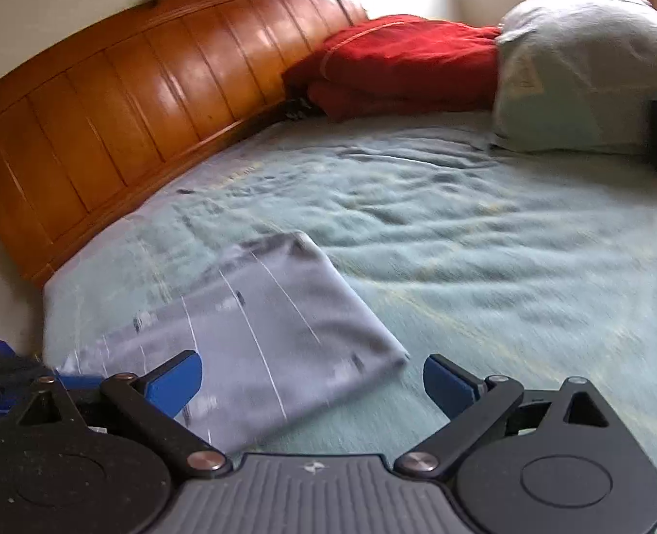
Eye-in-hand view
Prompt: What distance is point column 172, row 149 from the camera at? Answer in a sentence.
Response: The depth is 897 mm.

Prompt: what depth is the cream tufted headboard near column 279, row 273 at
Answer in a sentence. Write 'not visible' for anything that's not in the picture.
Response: not visible

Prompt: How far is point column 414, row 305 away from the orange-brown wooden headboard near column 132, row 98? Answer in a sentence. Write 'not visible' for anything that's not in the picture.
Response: The distance is about 932 mm.

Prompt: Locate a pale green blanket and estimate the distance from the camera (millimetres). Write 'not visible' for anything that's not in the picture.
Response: column 496, row 279, 253 mm

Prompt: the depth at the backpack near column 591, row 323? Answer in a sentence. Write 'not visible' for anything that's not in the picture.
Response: not visible

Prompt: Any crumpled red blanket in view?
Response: yes

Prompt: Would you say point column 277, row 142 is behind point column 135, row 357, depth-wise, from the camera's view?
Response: yes

